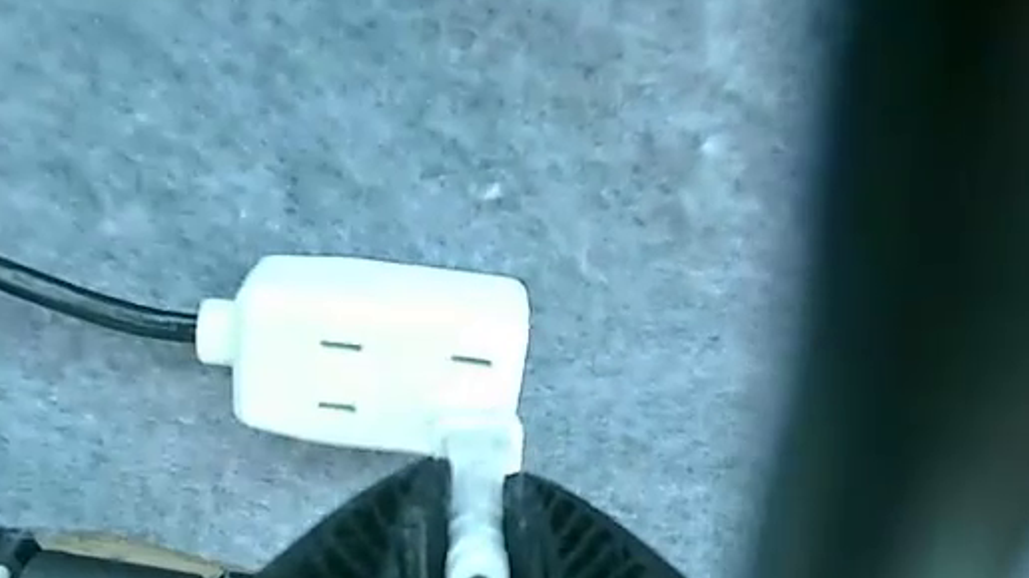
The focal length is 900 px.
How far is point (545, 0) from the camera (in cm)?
14.3
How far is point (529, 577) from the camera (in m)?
0.12
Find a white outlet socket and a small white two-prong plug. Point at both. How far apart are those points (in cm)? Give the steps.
White outlet socket: pixel (381, 351), depth ≈ 15.2 cm
Small white two-prong plug: pixel (475, 553), depth ≈ 11.8 cm
Gap in the image plane ≈ 3.1 cm
Depth gap = 15.2 − 11.8 = 3.4 cm
Total distance = √(gap in the image plane² + depth gap²) = √(3.1² + 3.4²) = 4.6 cm
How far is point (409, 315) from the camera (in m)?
0.15
